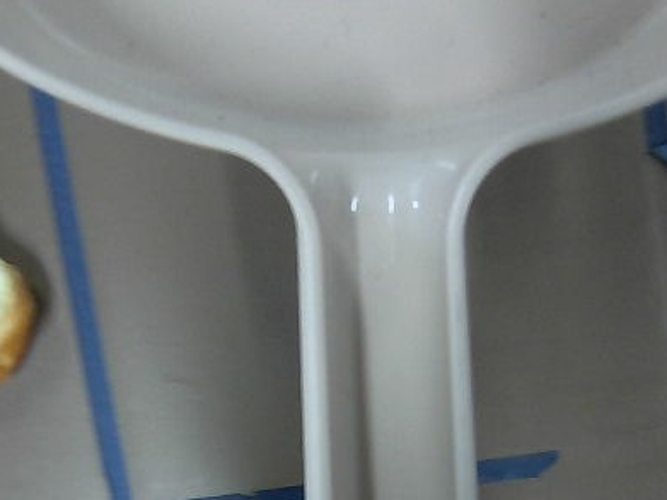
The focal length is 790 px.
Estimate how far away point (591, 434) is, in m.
0.332
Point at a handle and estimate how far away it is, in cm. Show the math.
Position in the image: (388, 410)
Endpoints: (306, 465), (475, 462)
Apparent span = sqrt((475 - 306)^2 + (465 - 462)^2) = 169 px
Physical span: about 3.1 cm
Depth = focal length * physical span / apparent span = 790 * 3.1 / 169 = 14.5 cm
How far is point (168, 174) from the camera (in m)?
0.322
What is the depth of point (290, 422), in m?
0.332
